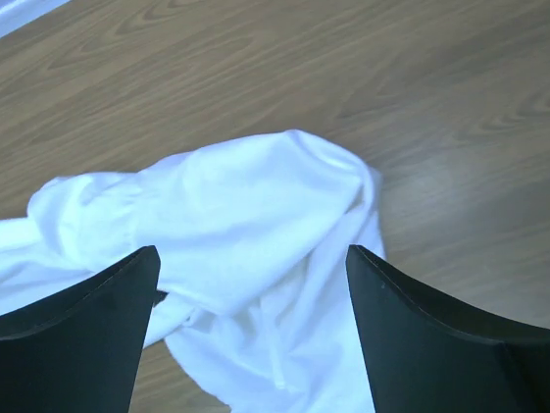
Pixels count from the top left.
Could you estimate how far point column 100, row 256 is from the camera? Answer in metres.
0.328 metres

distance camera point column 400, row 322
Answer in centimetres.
9.2 centimetres

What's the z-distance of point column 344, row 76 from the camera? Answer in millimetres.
348 millimetres

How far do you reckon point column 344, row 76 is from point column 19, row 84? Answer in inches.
14.5 inches

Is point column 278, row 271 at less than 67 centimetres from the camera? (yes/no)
Yes

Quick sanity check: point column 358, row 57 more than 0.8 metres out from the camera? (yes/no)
No

